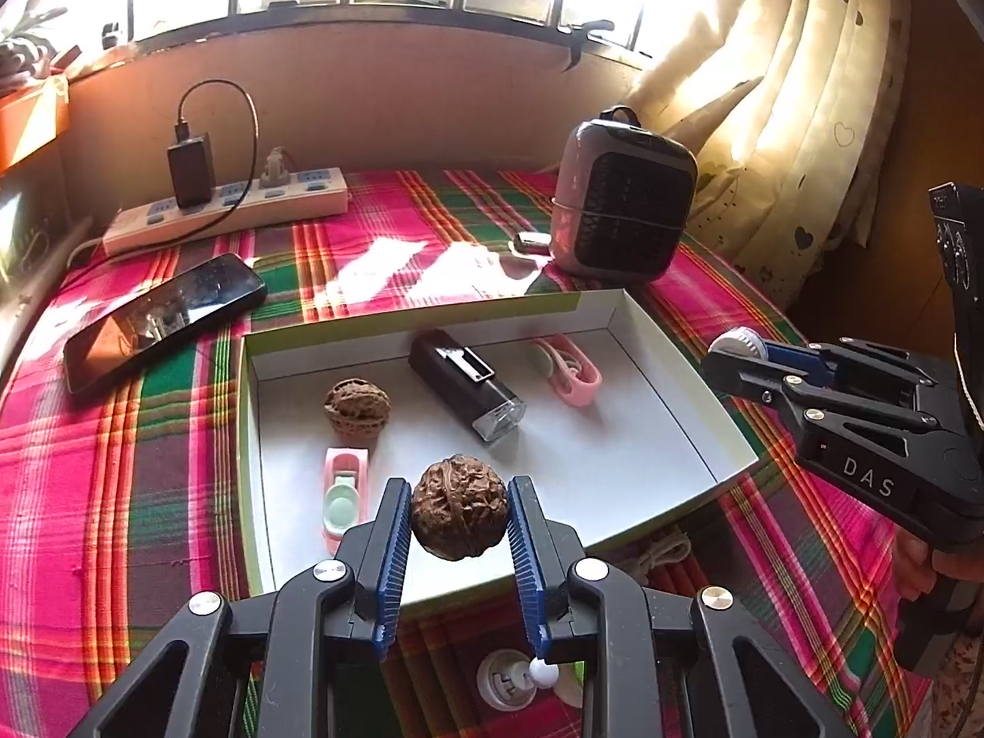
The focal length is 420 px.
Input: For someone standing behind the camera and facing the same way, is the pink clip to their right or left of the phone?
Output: Right.
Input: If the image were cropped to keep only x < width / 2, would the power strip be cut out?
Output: No.
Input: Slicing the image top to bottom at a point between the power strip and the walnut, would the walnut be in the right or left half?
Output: Right.
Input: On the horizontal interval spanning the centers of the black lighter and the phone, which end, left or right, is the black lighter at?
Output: Right.
